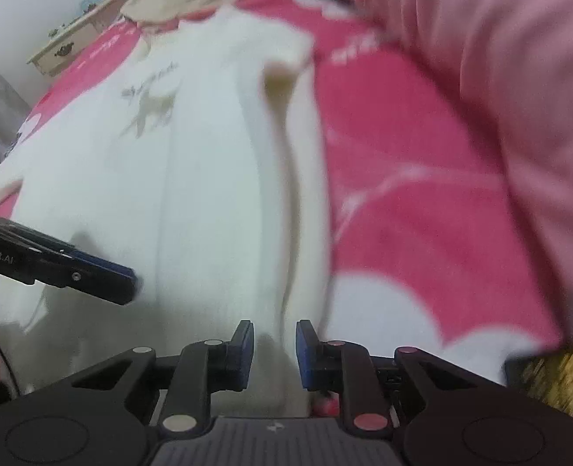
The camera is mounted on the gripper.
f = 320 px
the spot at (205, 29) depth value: 0.433m
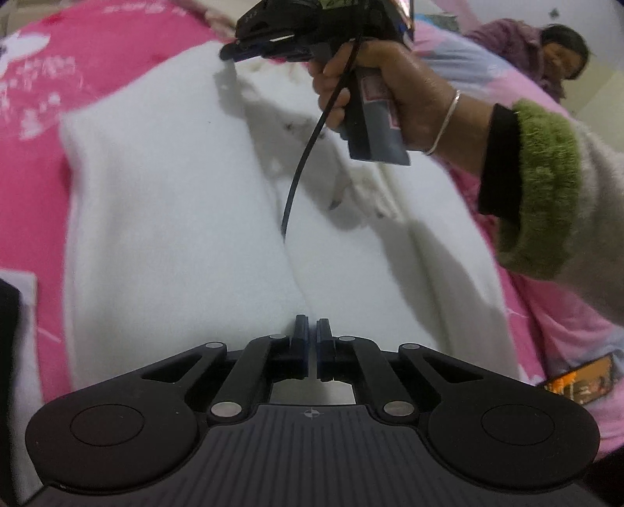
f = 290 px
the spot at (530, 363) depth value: 0.306m
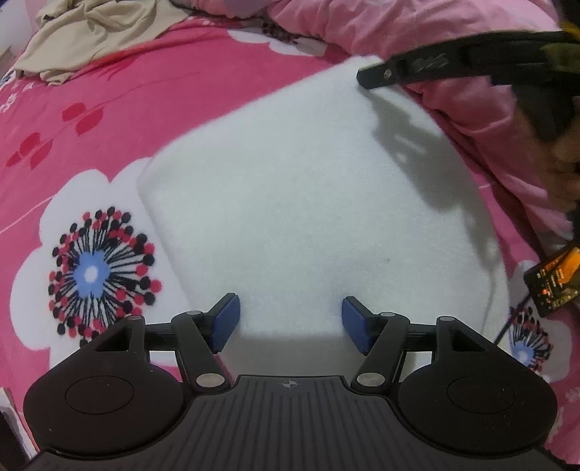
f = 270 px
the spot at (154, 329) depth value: 0.083m
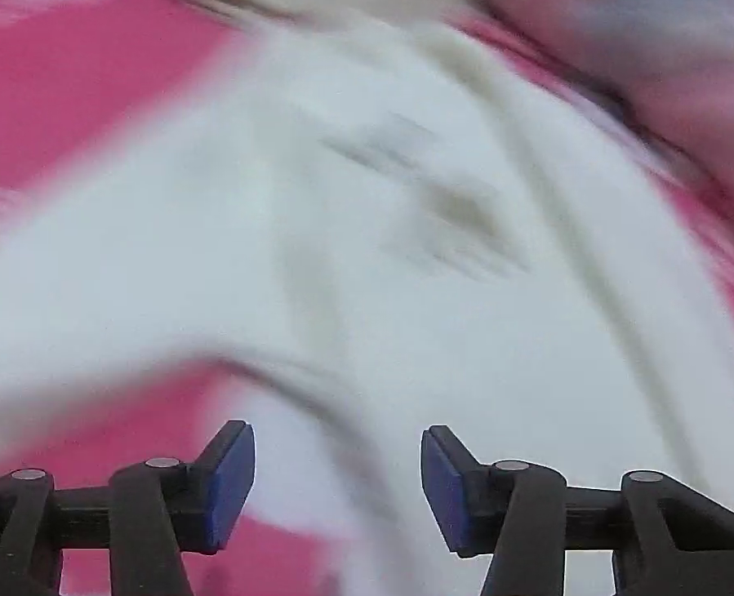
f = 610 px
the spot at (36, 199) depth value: 0.341m
